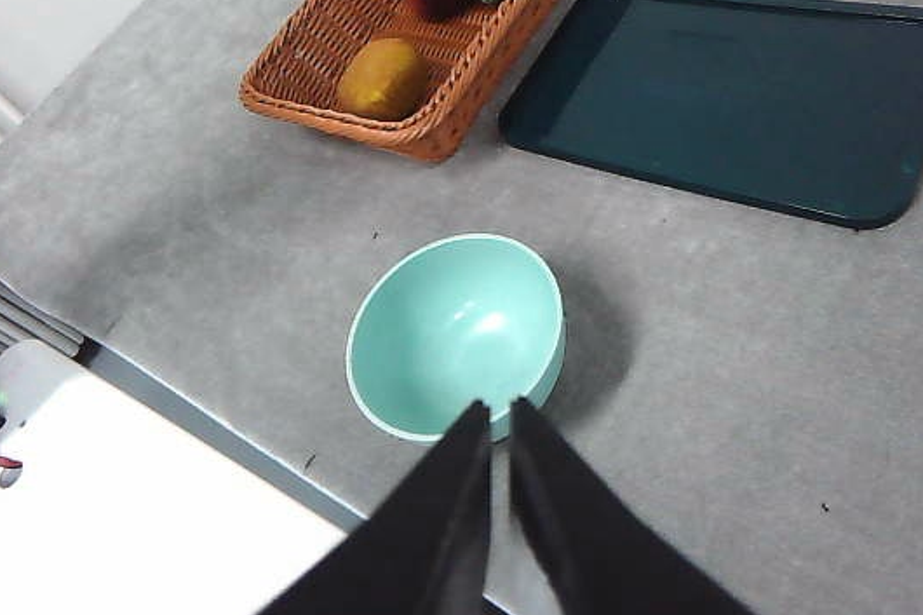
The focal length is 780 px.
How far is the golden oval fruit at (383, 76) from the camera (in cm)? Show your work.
True span ≈ 5.9 cm
Opposite edges: (345, 69), (427, 86)
Span in the image = √((427 - 345)² + (86 - 69)²) = 84 px
Distance = focal length · true span / span in the image = 780 · 5.9 / 84 = 54.8 cm
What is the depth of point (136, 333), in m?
0.565
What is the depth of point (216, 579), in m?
0.434
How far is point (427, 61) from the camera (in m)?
0.615
